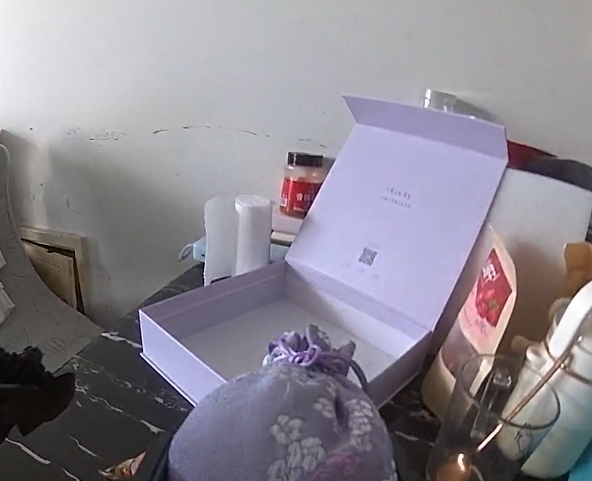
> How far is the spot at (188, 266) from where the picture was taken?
The depth is 910 mm.
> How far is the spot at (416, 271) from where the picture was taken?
The depth is 468 mm.
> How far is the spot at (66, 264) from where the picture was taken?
The depth is 1006 mm.
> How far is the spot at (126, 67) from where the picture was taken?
The depth is 811 mm.
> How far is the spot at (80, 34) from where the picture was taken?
The depth is 817 mm.
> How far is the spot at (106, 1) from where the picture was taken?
The depth is 771 mm.
